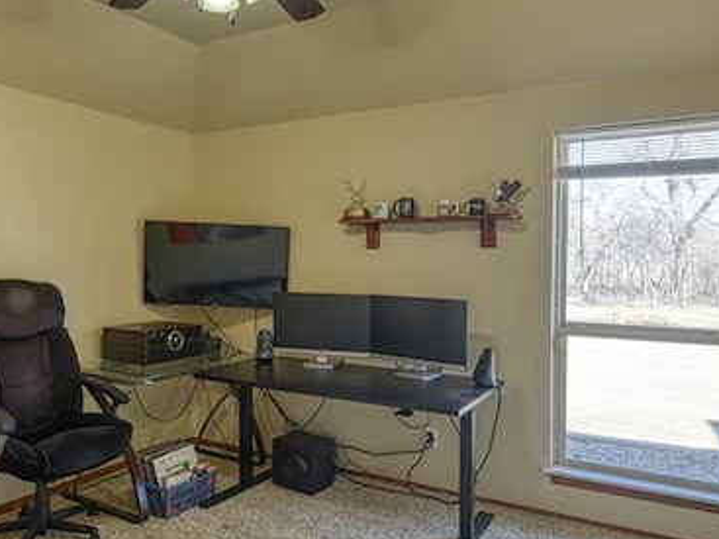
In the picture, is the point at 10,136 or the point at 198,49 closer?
the point at 10,136

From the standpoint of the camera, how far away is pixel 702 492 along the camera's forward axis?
318 centimetres

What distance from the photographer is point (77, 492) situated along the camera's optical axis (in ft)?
11.5

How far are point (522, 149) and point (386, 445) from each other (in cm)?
192

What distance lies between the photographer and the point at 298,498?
356 cm

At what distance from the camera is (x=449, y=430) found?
3.70 metres

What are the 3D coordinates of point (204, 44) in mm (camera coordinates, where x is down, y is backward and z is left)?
(-1417, -3819, 979)

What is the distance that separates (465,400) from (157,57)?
8.75 ft

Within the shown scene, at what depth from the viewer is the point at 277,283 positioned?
4.10 meters

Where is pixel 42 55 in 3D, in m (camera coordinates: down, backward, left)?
(-1.14, -3.17, 1.70)

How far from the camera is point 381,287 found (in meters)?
3.90

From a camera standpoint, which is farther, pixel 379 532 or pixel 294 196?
pixel 294 196

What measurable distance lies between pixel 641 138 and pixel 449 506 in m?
2.18

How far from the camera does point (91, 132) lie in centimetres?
374

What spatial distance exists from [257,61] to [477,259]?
1785mm

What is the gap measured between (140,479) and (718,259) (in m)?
3.09

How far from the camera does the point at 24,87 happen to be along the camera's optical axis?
3.29 meters

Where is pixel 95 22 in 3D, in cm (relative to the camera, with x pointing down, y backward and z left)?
(-132, -320, 142)

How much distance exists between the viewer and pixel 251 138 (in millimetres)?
4312

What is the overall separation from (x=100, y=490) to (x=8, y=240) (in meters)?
1.56

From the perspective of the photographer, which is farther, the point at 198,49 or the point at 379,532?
the point at 198,49
